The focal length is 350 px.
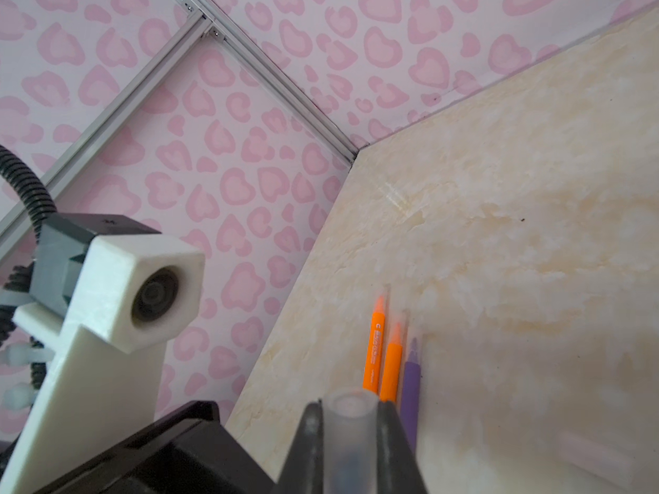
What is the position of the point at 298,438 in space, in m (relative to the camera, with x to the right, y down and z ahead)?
(-0.006, 0.038, 0.079)

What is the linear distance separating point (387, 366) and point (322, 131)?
567 mm

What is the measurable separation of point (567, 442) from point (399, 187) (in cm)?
39.3

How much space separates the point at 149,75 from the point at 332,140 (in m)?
0.379

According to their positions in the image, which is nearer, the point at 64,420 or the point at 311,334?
the point at 64,420

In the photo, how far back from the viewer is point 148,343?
12.4cm

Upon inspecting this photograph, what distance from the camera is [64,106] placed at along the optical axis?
1.862ft

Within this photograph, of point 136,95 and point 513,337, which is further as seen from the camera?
point 136,95

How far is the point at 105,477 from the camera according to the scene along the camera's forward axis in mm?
120

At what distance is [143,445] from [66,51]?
0.661 metres

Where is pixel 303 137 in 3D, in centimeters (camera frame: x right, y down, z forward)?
(-5.8, -23.5, 79.4)

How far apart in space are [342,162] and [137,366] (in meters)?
0.749

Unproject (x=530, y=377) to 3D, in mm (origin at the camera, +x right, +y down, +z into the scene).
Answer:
(150, 90, 263)

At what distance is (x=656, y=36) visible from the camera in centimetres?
32.5

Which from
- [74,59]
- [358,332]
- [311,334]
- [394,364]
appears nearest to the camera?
[394,364]

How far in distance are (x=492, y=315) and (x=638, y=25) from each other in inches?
13.29

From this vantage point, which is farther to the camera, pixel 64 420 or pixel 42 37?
pixel 42 37

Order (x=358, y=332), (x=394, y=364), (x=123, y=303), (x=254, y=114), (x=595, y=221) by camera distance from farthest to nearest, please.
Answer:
(x=254, y=114) > (x=358, y=332) > (x=394, y=364) > (x=595, y=221) > (x=123, y=303)

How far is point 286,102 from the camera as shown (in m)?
0.763

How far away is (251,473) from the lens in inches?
5.17

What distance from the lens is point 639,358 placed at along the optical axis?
21.8 cm

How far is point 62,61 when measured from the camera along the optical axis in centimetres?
56.7

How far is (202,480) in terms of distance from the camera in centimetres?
13.2
